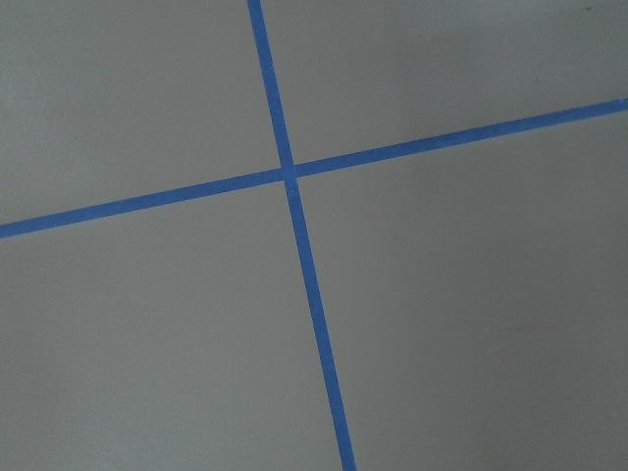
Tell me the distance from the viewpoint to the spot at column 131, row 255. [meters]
Approx. 0.344 m.
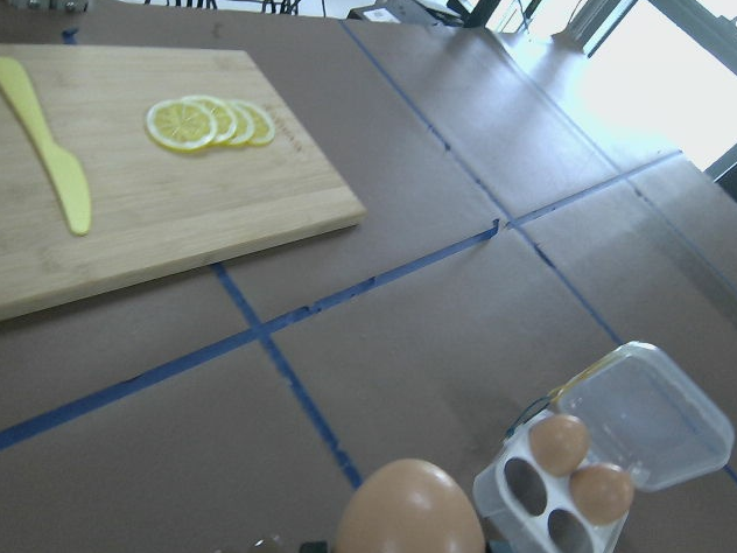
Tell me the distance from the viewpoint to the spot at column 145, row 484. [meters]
Approx. 0.295 m.
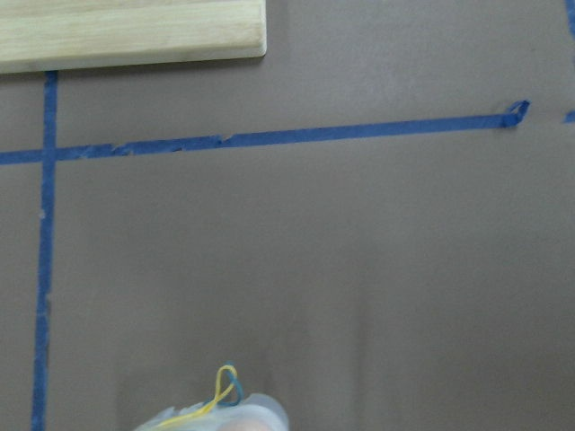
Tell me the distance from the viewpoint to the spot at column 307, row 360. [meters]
Approx. 0.285 m.
